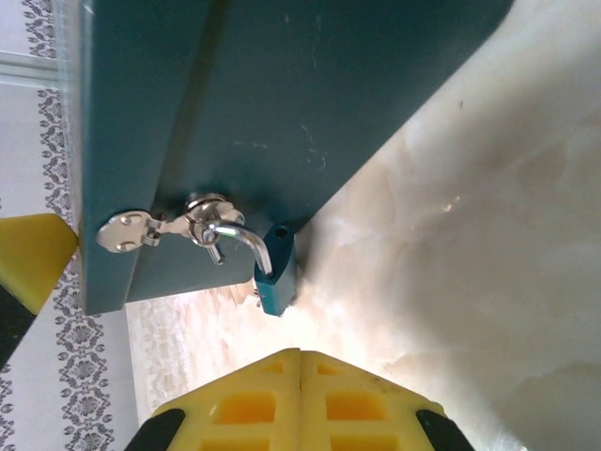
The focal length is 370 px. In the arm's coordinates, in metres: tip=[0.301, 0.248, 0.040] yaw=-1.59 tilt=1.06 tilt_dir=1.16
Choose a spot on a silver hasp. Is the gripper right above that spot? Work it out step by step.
Silver hasp: pixel (127, 231)
Where the gripper would land: (390, 342)
Gap right in the picture: about -0.026 m
Gap up in the picture: about 0.036 m
Picture right, in the arm's axes = (cos(yaw), sin(yaw)) = (cos(-1.59), sin(-1.59)) = (-0.019, -1.000)
Picture up, in the arm's axes = (-sin(yaw), cos(yaw)) = (1.000, -0.019)
Move = gap right * picture right + gap up * picture up = -0.026 * (-0.019, -1.000) + 0.036 * (1.000, -0.019) = (0.036, 0.025) m
Target = tip + move = (0.301, 0.248) + (0.036, 0.025) = (0.337, 0.273) m
Length of the move = sqrt(0.036^2 + 0.025^2) = 0.044 m
Lined up (within 0.02 m)? 0.044 >= 0.02, so no
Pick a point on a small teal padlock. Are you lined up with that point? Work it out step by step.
Small teal padlock: pixel (278, 274)
Where the gripper would land: (390, 342)
Gap right in the picture: about -0.032 m
Gap up in the picture: about 0.016 m
Picture right, in the arm's axes = (cos(yaw), sin(yaw)) = (cos(-1.59), sin(-1.59)) = (-0.019, -1.000)
Picture up, in the arm's axes = (-sin(yaw), cos(yaw)) = (1.000, -0.019)
Move = gap right * picture right + gap up * picture up = -0.032 * (-0.019, -1.000) + 0.016 * (1.000, -0.019) = (0.017, 0.032) m
Target = tip + move = (0.301, 0.248) + (0.017, 0.032) = (0.318, 0.280) m
Length of the move = sqrt(0.017^2 + 0.032^2) = 0.036 m
Lined up (within 0.02 m)? 0.036 >= 0.02, so no
